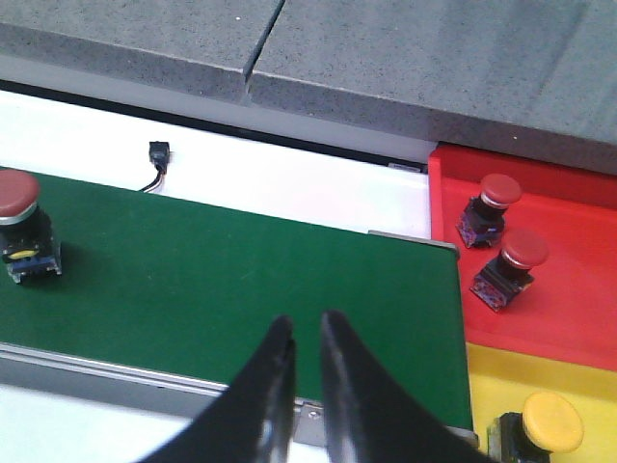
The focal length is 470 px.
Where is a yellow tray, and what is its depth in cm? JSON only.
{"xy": [504, 376], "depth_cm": 39.1}
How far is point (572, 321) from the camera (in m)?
0.44
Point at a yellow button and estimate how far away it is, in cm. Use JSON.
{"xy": [551, 422], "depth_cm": 29.9}
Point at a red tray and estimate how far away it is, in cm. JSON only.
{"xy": [562, 318], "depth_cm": 43.9}
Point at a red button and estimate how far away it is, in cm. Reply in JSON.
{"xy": [20, 188], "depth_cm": 29.9}
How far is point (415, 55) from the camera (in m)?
0.55
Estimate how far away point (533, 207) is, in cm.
53.6
